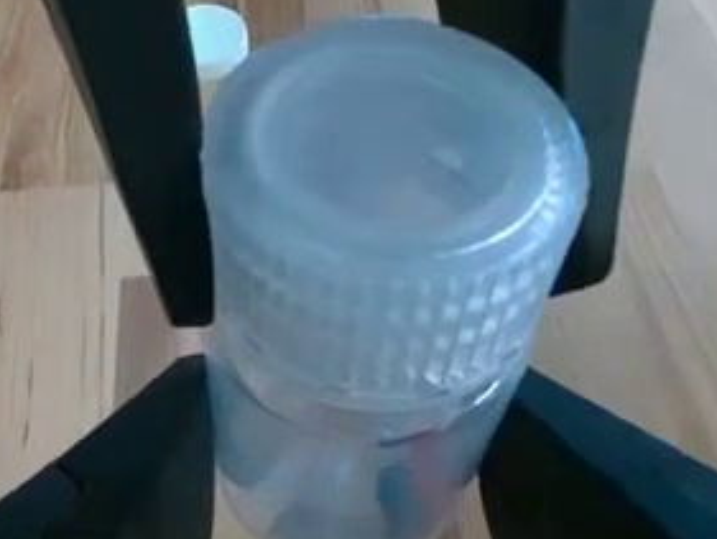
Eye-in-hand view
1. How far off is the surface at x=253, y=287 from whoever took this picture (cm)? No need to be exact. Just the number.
7
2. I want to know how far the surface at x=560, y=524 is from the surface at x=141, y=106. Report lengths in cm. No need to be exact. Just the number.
6
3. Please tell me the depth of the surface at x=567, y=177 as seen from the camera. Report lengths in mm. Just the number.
67
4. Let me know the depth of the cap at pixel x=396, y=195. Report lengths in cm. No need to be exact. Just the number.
7
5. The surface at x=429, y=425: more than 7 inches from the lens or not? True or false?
false
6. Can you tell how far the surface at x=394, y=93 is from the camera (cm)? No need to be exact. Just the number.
7
